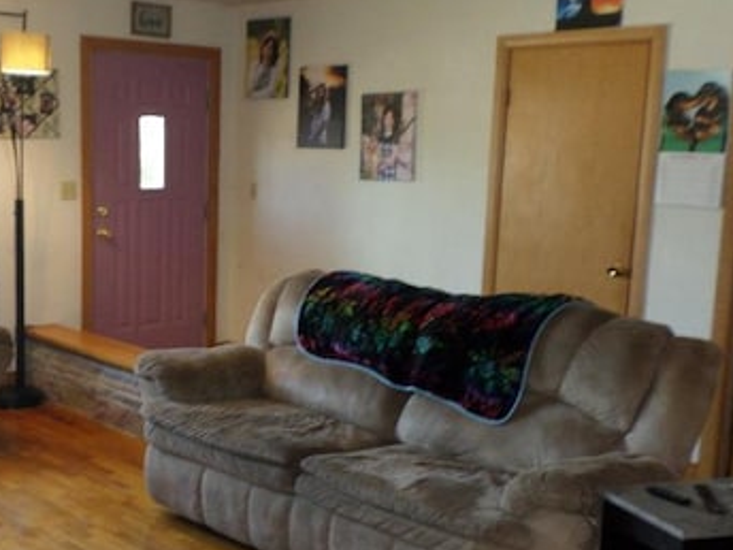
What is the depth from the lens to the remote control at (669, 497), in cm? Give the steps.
Edges: (647, 487), (692, 502)
True span across the line of sight ≈ 12.9 cm
Apparent span = √((692 − 647)² + (502 − 487)²) = 47 px
Focal length ≈ 1020 px
Depth = focal length × true span / apparent span = 1020 × 12.9 / 47 = 280.0 cm
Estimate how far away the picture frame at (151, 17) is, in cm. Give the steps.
Edges: (129, 19), (173, 19)
True span across the line of sight ≈ 27.5 cm
Apparent span = 173 − 129 = 44 px
Depth = focal length × true span / apparent span = 1020 × 27.5 / 44 = 637.5 cm
